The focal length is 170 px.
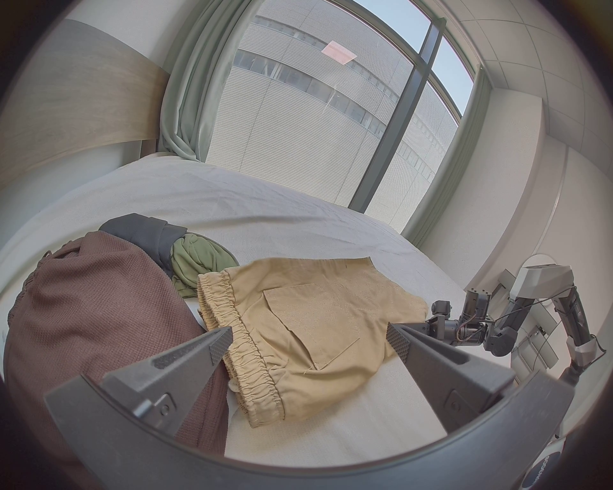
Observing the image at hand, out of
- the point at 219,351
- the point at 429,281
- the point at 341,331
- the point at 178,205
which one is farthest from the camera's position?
the point at 429,281

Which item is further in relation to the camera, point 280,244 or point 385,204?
point 385,204

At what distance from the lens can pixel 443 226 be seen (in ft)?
5.305

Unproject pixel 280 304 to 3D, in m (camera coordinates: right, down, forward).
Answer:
(-0.035, 0.079, 0.213)

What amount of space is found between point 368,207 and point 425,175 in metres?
0.803

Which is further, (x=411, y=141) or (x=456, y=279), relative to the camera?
(x=456, y=279)

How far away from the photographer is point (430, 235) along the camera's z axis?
5.745 ft

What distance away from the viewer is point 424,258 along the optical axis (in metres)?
1.003

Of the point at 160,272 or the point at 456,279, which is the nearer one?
the point at 160,272

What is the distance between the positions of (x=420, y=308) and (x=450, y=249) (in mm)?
1772

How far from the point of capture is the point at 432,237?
5.671 ft

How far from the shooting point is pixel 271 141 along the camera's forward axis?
102.1cm

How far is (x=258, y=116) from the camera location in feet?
2.930

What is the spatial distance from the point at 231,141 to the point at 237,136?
53 millimetres

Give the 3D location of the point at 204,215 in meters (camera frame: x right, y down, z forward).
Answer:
(-0.253, -0.075, 0.367)

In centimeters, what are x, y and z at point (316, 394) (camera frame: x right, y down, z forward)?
(1.0, 14.1, 12.2)

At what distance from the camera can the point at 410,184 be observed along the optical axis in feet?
4.831

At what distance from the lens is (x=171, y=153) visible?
0.688 metres

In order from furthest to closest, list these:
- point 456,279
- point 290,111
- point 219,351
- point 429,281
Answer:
point 456,279, point 290,111, point 429,281, point 219,351

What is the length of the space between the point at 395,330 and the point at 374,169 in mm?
1530

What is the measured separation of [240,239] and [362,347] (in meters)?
0.316

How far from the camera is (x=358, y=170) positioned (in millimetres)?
1377

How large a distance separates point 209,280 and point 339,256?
0.386 meters
